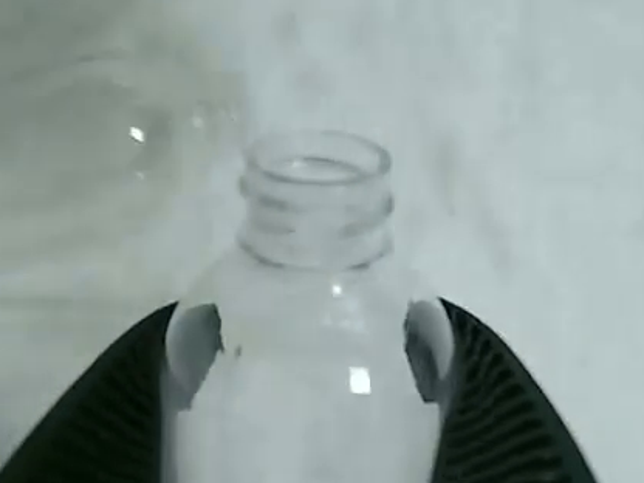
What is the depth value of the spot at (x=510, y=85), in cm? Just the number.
19.5
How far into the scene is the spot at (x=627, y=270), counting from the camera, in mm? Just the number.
211
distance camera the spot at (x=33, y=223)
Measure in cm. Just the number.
19.6
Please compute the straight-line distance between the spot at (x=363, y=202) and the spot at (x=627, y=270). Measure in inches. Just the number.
3.3
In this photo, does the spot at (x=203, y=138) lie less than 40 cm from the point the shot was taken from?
Yes.
